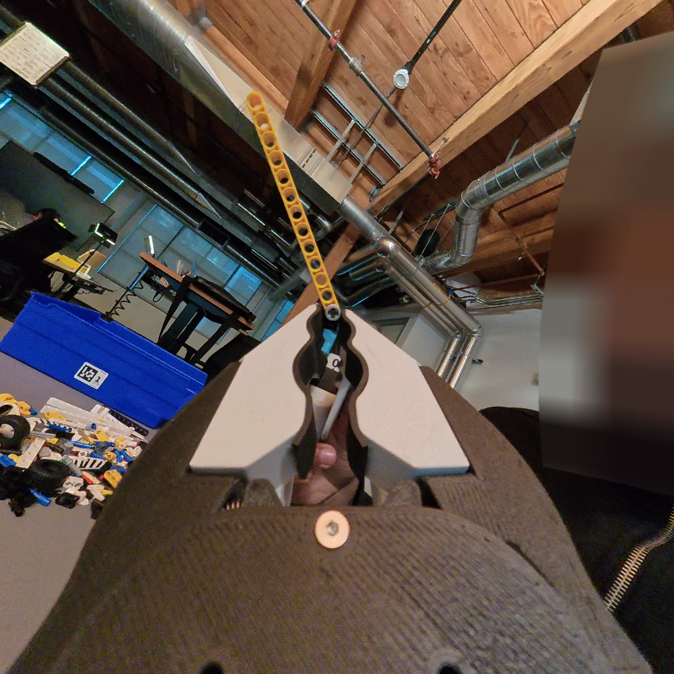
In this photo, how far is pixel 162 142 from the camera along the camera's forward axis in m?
4.149

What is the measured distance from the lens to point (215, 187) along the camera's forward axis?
4.499 metres

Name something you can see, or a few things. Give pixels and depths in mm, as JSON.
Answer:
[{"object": "grey pin", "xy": [332, 312], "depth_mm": 134}, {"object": "blue bin", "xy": [109, 361], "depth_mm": 479}]

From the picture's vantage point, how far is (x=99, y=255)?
143.84 inches

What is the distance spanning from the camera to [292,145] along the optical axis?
2.601 m

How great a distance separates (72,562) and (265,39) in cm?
387.9

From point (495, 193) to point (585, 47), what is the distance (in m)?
0.717

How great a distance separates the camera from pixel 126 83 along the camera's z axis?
3819mm

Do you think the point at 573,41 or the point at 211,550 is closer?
the point at 211,550

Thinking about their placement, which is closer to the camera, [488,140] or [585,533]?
[585,533]

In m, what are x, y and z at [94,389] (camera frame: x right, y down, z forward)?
(-0.408, 0.089, 0.475)

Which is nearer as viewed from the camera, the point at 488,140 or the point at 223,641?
the point at 223,641

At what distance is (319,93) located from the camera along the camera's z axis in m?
2.854

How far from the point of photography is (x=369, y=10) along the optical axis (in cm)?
206.9

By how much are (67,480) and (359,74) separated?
8.359 ft

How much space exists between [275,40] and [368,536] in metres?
3.826

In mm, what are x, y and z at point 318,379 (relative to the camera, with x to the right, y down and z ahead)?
(-16, 38, 249)

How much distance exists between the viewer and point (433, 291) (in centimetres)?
302.3
